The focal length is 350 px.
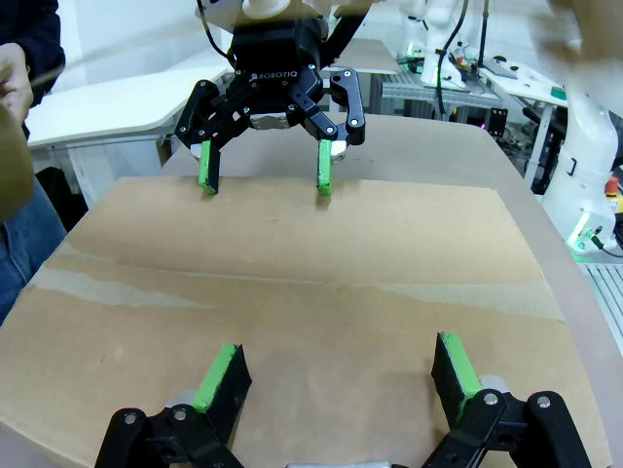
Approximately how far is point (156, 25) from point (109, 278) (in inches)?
94.32

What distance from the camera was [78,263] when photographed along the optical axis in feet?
0.646

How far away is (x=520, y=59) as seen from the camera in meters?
2.457

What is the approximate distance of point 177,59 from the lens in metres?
2.159

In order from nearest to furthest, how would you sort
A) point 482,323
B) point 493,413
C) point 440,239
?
1. point 493,413
2. point 482,323
3. point 440,239

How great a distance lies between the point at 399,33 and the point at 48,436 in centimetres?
304.3

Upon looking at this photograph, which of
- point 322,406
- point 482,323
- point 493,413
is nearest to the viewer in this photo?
point 493,413

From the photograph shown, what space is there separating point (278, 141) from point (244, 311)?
17.88 inches

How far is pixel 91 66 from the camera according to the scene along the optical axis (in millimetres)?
1392

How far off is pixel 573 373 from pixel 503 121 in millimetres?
1610

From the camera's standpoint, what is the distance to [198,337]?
15.9 centimetres

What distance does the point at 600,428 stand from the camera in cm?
11.0

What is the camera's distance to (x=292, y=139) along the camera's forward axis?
1.888 feet

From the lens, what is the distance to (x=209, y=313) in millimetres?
171

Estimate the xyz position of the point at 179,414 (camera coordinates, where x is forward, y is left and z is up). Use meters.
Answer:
(0.091, 0.041, -0.048)

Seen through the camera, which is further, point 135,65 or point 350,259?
point 135,65

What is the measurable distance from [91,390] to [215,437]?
0.095m

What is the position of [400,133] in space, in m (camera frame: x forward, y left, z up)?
(0.598, -0.148, 0.214)

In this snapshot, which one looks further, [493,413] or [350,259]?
[350,259]

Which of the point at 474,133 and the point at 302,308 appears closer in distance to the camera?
the point at 302,308

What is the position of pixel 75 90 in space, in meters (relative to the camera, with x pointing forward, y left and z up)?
(1.103, 1.007, 0.669)

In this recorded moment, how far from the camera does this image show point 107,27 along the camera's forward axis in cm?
140.2

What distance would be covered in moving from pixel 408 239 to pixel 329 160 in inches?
2.96
